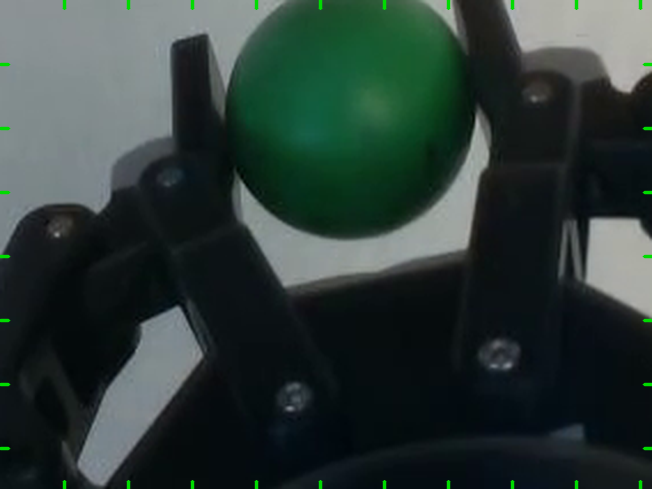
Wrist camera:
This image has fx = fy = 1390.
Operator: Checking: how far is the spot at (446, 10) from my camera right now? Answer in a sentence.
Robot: The spot at (446, 10) sits about 47.5 centimetres away.
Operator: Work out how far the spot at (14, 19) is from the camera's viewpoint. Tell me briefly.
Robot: Somewhere near 46.6 centimetres.
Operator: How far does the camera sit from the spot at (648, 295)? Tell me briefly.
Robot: 54.8 centimetres from the camera.
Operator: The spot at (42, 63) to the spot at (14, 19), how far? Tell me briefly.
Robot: Straight line: 1.8 centimetres.
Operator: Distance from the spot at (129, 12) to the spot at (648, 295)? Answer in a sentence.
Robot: That's roughly 22.6 centimetres.
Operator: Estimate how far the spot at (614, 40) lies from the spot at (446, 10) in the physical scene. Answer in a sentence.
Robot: They're about 5.8 centimetres apart.
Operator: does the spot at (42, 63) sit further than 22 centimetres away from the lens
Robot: yes
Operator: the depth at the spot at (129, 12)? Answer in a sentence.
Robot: It's about 46.7 centimetres away.
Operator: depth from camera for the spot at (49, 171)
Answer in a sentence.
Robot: Its depth is about 49.9 centimetres.
